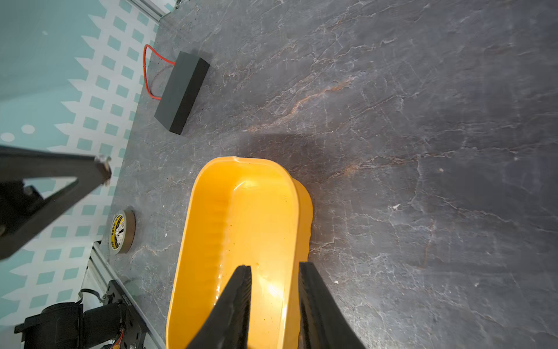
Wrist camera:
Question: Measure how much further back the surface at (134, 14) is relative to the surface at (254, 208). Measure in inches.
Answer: 14 inches

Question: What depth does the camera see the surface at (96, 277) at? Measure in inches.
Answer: 22 inches

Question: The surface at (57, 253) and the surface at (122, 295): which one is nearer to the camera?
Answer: The surface at (122, 295)

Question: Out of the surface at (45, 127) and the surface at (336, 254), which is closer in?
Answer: The surface at (336, 254)

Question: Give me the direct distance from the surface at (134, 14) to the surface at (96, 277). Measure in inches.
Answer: 30 inches

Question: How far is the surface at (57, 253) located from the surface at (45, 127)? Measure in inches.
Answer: 13 inches

